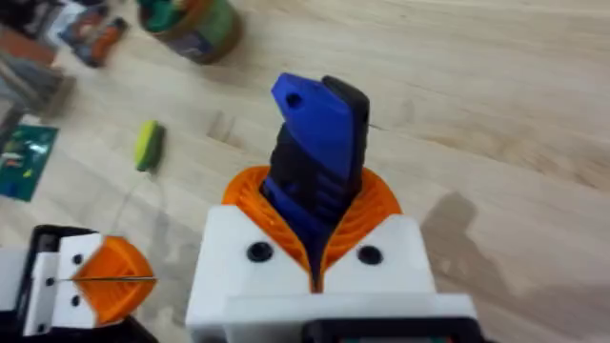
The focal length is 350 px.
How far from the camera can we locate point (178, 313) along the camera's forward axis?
0.480m

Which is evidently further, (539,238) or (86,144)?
(86,144)

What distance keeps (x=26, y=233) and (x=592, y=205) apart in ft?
2.942

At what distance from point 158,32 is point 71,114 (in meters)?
0.362

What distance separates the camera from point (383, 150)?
1.472 feet

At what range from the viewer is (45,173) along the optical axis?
72.3cm

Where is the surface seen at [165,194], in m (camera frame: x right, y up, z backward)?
(-0.235, -0.046, -0.570)

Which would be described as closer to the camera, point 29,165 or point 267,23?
point 267,23

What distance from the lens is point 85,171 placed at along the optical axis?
672mm

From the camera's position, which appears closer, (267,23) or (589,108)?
(589,108)

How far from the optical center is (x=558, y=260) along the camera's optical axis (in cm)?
33.6

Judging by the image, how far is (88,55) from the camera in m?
0.786

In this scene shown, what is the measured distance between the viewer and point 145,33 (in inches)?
30.19

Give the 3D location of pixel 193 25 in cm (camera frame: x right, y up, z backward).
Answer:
(-18.3, 22.5, -55.4)

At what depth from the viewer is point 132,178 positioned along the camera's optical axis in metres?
0.615

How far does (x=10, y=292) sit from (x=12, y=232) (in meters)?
0.487

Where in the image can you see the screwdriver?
(319, 125)

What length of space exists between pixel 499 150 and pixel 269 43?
402 millimetres
